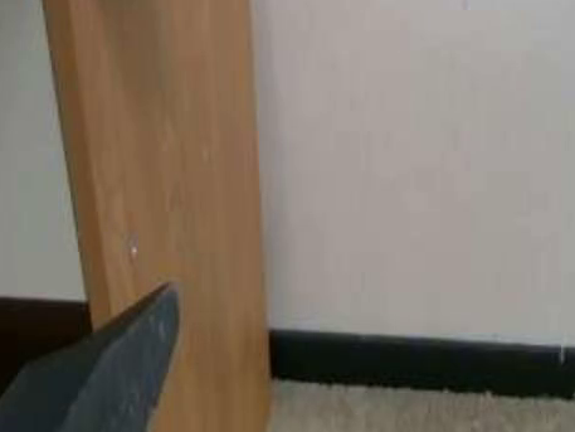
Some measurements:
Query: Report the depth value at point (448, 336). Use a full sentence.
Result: Relative to the camera, point (448, 336) sits at a depth of 74 cm.
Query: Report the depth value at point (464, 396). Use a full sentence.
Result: Relative to the camera, point (464, 396) sits at a depth of 75 cm.
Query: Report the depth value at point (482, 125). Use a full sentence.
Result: Relative to the camera, point (482, 125) sits at a depth of 65 cm.
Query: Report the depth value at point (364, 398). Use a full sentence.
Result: Relative to the camera, point (364, 398) sits at a depth of 77 cm.
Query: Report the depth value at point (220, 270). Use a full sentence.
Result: Relative to the camera, point (220, 270) sits at a depth of 54 cm.
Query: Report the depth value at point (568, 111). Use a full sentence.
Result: Relative to the camera, point (568, 111) sits at a depth of 63 cm.
